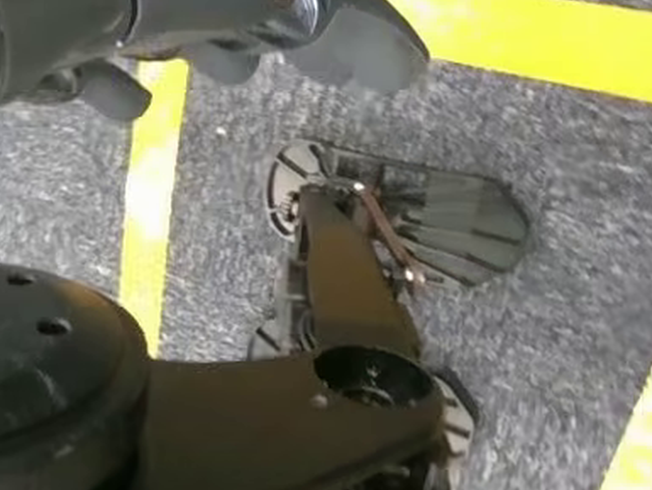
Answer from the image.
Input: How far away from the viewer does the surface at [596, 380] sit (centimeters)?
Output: 58.4 centimeters
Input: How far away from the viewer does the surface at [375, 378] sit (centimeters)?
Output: 28.5 centimeters
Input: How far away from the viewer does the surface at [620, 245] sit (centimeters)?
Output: 55.8 centimeters
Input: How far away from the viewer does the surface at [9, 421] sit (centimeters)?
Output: 14.0 centimeters
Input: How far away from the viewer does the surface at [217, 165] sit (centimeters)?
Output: 68.2 centimeters
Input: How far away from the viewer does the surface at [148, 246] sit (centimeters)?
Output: 73.6 centimeters
